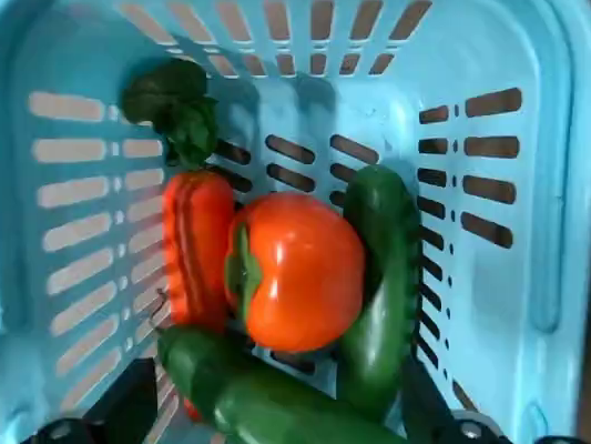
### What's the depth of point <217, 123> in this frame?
10.7 inches

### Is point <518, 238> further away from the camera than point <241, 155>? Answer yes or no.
no

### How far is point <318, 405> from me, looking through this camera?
9.2 inches

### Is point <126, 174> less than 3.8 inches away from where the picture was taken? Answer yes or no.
no

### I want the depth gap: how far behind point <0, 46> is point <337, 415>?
4.0 inches

